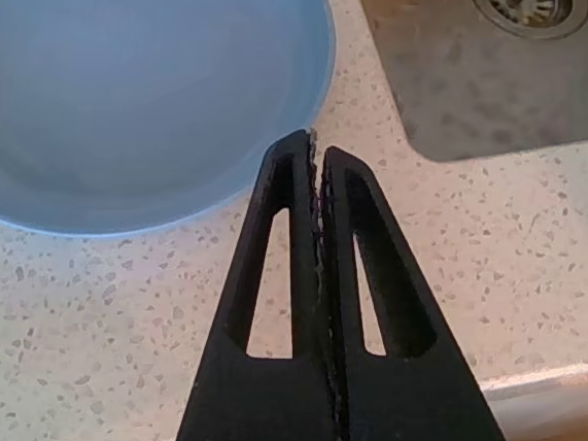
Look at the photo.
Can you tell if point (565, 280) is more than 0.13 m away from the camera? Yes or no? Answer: yes
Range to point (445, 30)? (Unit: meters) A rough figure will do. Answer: 0.62 m
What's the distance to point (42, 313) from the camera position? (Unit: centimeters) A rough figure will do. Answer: 26 cm
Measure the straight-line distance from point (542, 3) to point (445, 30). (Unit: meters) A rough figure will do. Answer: 0.10 m
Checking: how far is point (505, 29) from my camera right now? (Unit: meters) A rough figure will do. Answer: 0.63 m
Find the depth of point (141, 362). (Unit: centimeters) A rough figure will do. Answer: 26 cm
